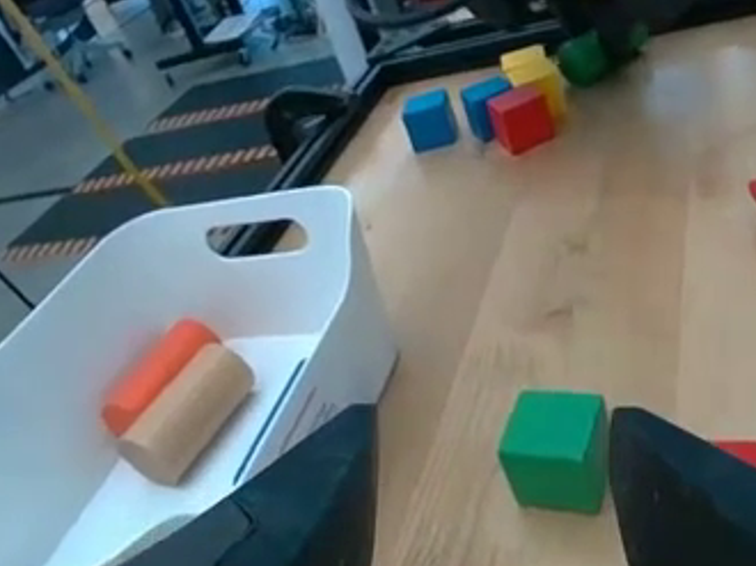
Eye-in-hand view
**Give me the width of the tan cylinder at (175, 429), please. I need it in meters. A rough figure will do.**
About 0.03m.

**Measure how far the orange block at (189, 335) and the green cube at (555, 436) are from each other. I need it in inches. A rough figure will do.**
About 8in.

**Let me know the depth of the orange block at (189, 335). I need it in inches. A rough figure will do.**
About 14in.

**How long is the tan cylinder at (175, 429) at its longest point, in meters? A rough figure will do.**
About 0.07m.

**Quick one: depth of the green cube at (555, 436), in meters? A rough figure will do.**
About 0.25m.

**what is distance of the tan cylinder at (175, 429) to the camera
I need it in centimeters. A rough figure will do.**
About 32cm.

